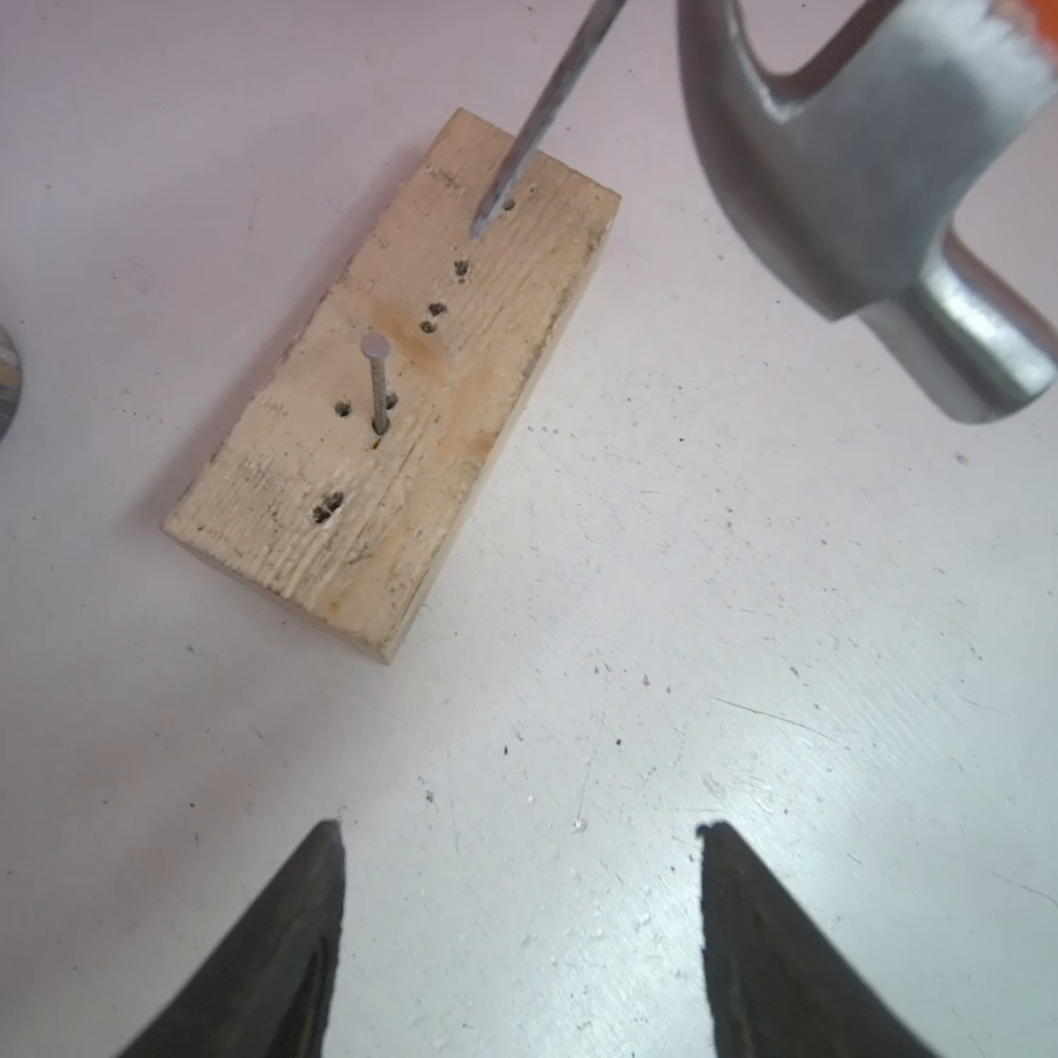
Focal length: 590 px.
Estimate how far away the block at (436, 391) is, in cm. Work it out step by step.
Physical size ≈ 8.1 cm
Edges: (309, 321), (509, 432)
Size in the image = sqrt((509 - 309)^2 + (432 - 321)^2) = 229 px
Distance from the camera = focal length * physical size / size in the image = 590 * 8.1 / 229 = 20.9 cm
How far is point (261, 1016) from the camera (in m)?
0.065
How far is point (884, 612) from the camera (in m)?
0.256
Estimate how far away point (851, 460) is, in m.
0.277
